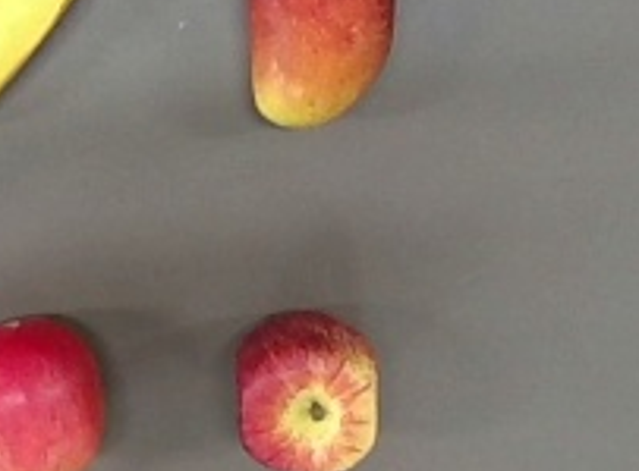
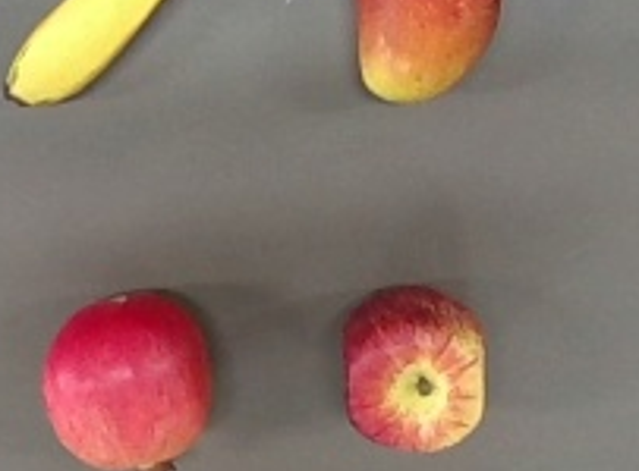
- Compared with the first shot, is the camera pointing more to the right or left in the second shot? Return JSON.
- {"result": "left"}
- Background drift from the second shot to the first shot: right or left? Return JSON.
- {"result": "left"}
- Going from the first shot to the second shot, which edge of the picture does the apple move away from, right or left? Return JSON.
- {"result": "left"}
